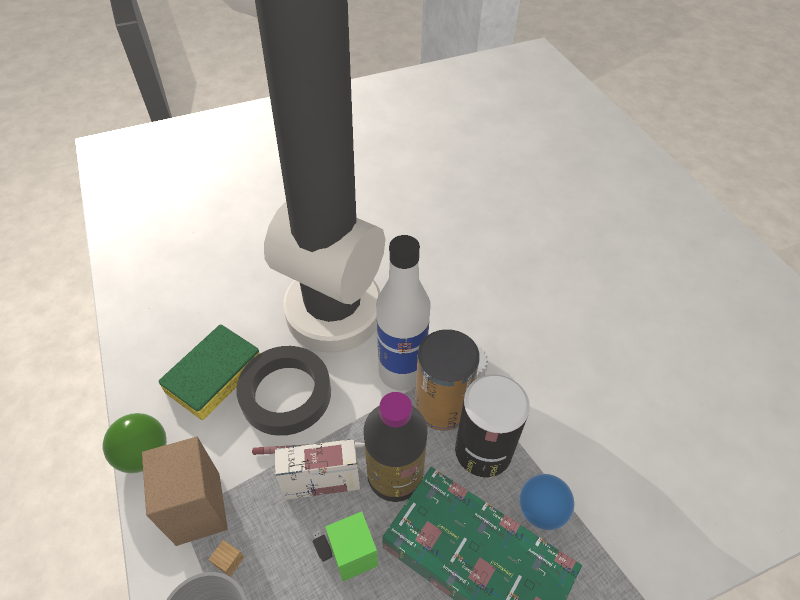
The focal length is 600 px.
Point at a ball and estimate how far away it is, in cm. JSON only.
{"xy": [546, 502], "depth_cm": 60.5}
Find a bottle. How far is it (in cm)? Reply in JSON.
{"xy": [401, 316], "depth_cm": 63.3}
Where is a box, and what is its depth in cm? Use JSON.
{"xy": [183, 491], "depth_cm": 56.5}
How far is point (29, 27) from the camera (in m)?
2.688
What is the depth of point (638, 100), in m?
2.374
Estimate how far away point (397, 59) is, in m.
2.547
